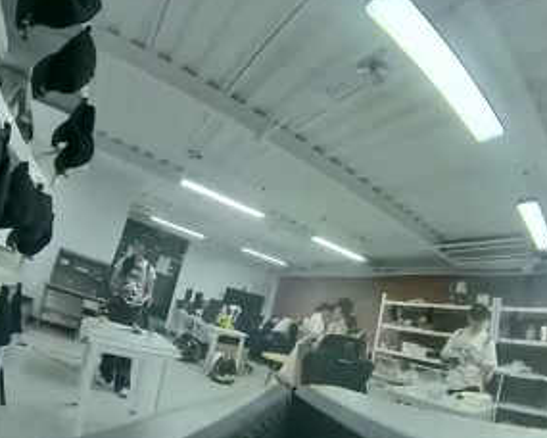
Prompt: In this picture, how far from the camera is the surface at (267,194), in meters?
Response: 4.262 meters from the camera.

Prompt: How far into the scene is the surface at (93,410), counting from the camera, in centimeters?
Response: 186.1 centimeters, roughly.

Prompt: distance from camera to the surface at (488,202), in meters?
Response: The surface at (488,202) sits about 2.888 meters away.

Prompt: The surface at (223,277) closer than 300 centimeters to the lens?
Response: Nope.

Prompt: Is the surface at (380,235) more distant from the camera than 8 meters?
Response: Nope.

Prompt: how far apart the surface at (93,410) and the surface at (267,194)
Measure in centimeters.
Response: It comes to 336.8 centimeters.

